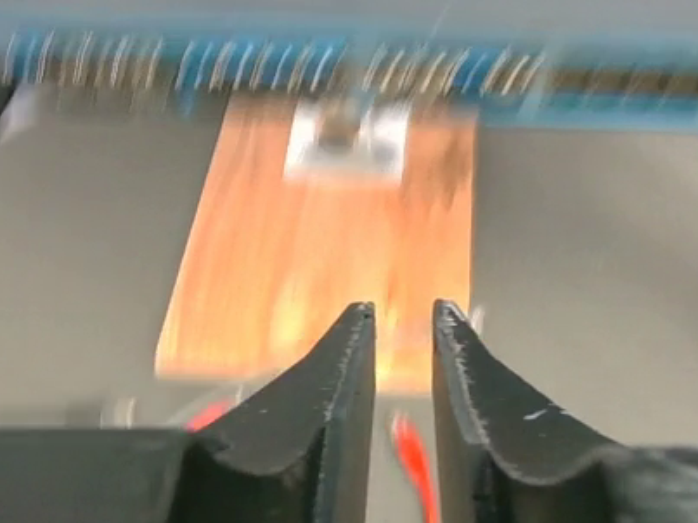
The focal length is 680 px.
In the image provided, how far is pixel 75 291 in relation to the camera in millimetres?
545

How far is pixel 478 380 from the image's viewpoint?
0.10 meters

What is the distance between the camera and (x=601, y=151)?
56.7 cm

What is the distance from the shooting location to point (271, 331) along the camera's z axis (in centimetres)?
50.1

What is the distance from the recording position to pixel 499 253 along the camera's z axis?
0.53m

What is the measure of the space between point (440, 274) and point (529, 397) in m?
0.42

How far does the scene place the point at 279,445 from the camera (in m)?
0.08

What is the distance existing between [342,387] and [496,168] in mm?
495

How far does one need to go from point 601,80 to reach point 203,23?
146mm

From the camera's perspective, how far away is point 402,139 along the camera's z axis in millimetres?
576

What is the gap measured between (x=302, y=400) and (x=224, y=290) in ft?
1.44

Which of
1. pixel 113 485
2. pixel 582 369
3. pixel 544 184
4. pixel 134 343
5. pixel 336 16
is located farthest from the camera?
pixel 544 184

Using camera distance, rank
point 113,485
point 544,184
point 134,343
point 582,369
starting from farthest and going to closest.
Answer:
1. point 544,184
2. point 134,343
3. point 582,369
4. point 113,485

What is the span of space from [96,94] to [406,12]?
125mm

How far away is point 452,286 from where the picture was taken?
0.51m

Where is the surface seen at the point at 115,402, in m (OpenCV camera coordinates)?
(-0.165, 0.100, 0.496)

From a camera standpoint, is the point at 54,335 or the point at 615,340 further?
the point at 54,335

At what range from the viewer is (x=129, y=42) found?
9.64 inches

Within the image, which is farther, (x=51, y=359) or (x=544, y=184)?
(x=544, y=184)

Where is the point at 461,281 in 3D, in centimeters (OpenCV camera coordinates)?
(8.5, 1.5, 50.8)

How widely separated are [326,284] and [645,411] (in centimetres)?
24.4

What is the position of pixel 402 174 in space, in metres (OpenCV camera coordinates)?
(0.045, -0.073, 0.559)

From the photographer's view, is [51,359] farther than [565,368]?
Yes
